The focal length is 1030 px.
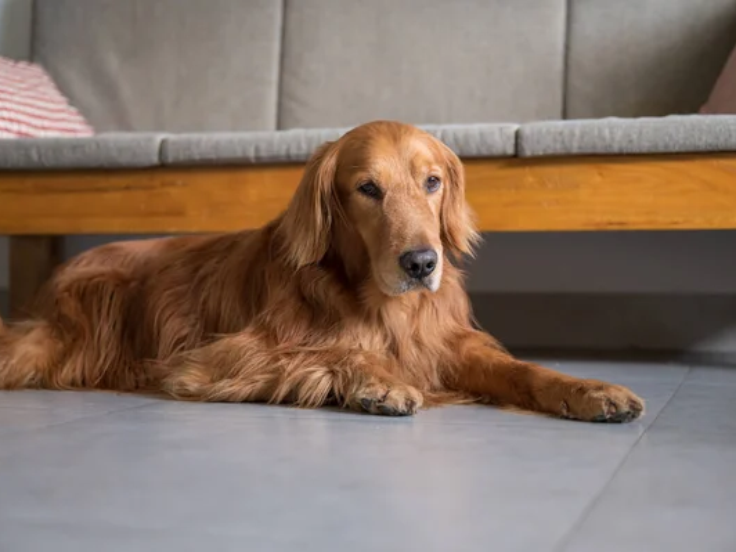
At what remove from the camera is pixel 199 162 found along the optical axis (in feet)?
8.97

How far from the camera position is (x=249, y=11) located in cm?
383

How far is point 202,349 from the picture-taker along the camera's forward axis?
7.20 ft

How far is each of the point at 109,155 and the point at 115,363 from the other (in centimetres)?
65

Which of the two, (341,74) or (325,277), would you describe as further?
(341,74)

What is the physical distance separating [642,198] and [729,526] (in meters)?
1.51

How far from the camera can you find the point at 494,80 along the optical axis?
3.59m

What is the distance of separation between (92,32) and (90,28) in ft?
0.06

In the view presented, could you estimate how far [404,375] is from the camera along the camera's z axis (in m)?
2.10

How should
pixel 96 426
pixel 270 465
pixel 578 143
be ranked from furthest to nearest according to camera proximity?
pixel 578 143 → pixel 96 426 → pixel 270 465

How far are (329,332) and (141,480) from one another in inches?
33.8

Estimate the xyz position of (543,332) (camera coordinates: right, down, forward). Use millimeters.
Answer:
(607, 197, 3573)

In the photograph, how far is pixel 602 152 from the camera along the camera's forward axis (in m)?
2.50

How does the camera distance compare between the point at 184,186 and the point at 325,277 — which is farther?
the point at 184,186

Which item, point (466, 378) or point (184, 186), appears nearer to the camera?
point (466, 378)

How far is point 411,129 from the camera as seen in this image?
6.88 feet

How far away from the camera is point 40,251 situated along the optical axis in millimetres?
3294

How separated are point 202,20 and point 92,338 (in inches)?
71.4

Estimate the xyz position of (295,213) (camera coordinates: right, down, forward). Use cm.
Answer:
(-15, -13, 212)

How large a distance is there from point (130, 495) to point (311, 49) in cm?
277

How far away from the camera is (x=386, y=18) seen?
3693 millimetres

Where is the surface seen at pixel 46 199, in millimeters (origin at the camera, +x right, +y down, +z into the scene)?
(-892, -211, 2858)

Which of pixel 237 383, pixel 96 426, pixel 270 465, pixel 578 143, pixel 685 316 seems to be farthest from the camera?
pixel 685 316
